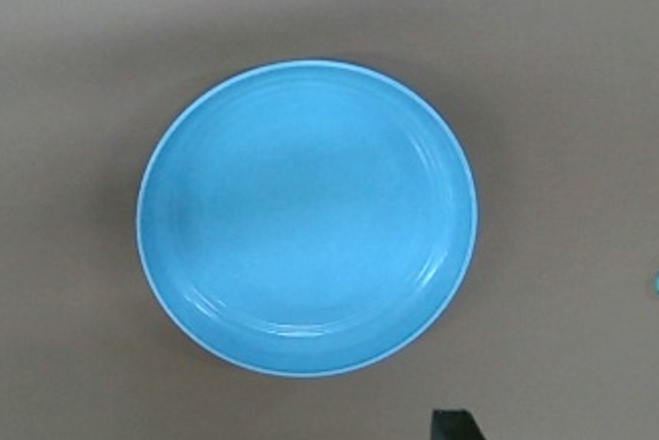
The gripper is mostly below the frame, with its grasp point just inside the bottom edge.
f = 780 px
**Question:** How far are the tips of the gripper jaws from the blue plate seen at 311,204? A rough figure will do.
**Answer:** About 310 mm

